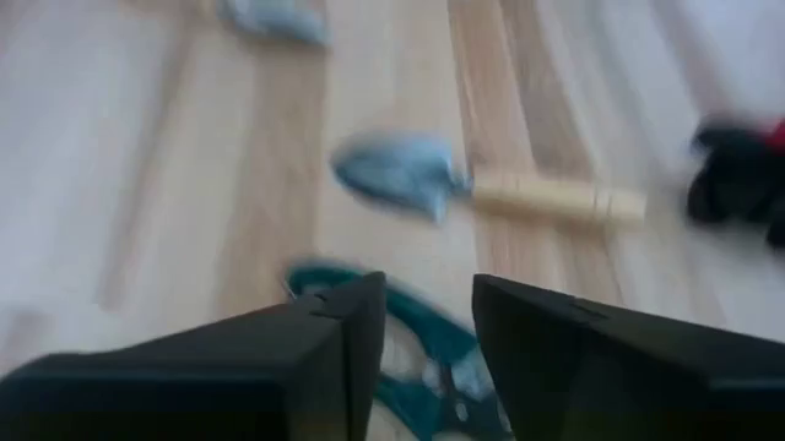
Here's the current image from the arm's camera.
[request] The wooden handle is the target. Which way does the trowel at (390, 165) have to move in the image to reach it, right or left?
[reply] Right
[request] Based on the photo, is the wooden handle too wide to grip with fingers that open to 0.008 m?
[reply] Yep
